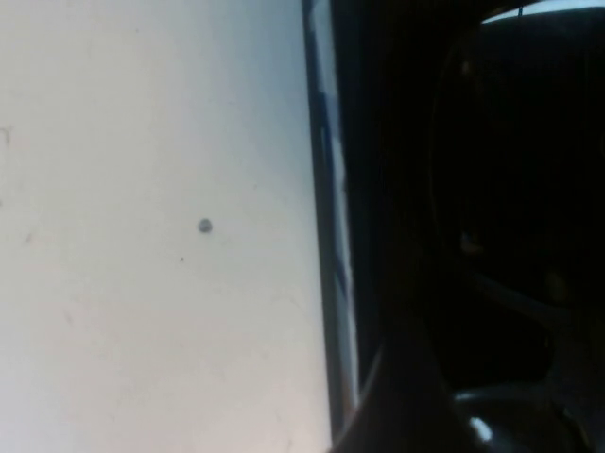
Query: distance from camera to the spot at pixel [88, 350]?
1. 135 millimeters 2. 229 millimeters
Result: 1.
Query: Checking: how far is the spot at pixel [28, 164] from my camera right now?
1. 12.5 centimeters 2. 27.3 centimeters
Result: 1.
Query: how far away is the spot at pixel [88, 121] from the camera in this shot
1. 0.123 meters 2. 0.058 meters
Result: 1.
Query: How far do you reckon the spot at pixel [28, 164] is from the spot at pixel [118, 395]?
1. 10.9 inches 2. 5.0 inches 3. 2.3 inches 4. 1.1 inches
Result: 3.
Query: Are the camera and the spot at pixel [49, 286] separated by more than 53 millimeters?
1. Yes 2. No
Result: 1.
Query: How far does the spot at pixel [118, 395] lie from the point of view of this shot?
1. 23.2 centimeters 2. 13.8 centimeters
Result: 2.
